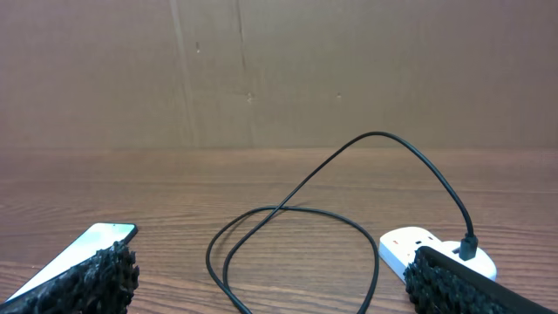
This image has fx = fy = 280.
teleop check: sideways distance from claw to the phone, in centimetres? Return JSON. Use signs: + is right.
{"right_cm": -24.8}

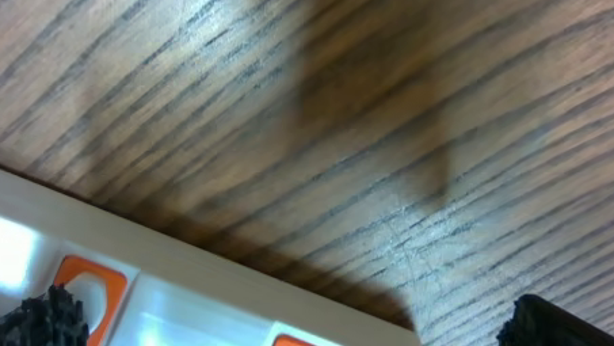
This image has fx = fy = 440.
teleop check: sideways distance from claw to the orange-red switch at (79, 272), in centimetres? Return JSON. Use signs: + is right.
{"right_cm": -5.0}

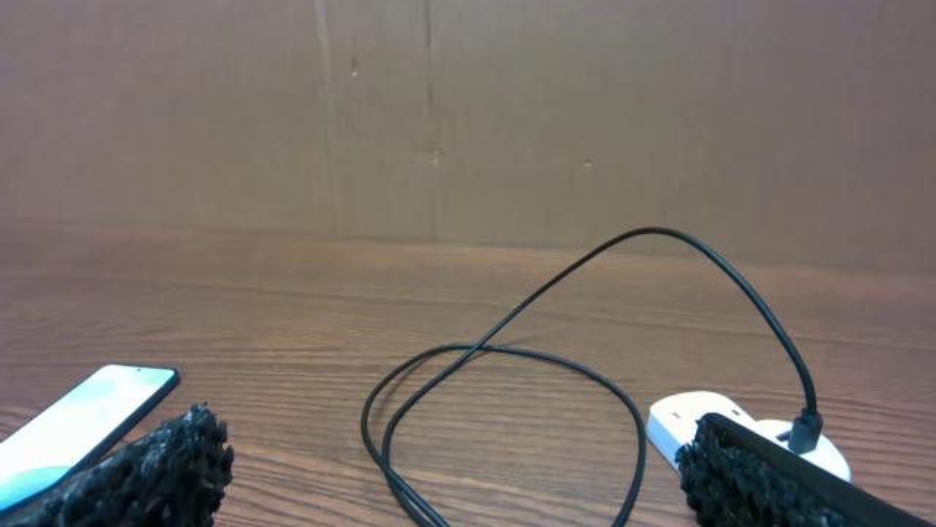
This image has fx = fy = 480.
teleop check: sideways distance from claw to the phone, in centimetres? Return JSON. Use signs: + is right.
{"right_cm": -28.6}

